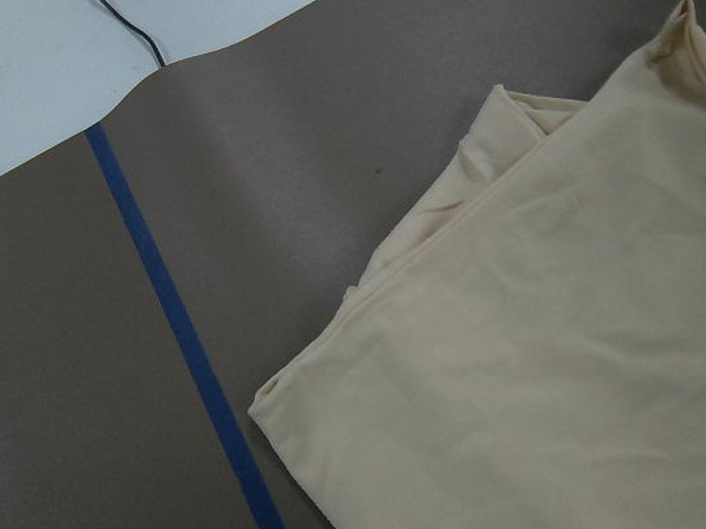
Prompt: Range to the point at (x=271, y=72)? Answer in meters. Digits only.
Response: 0.338

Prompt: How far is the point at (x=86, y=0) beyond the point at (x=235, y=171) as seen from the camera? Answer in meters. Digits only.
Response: 0.211

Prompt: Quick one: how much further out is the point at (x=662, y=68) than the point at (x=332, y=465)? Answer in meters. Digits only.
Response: 0.046

